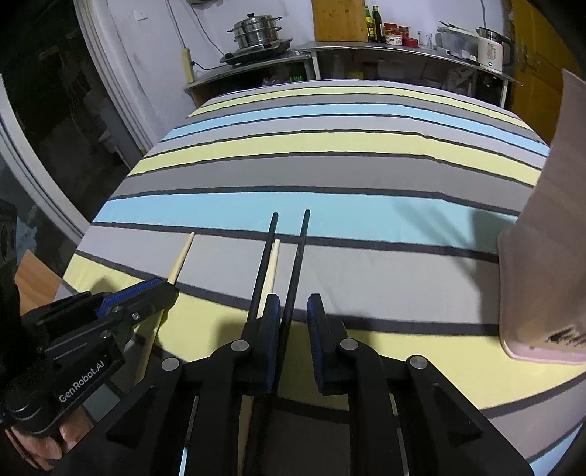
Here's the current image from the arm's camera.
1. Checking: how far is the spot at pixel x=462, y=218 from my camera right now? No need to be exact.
About 0.14 m.
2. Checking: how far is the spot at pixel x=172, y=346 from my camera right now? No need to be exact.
About 0.13 m.
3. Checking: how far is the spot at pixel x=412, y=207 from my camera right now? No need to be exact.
About 0.16 m.
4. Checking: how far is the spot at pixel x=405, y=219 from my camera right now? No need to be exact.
About 0.15 m.
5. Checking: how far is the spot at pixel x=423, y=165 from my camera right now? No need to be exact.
About 0.18 m.
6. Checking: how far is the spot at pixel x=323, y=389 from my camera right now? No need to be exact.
About 0.07 m.
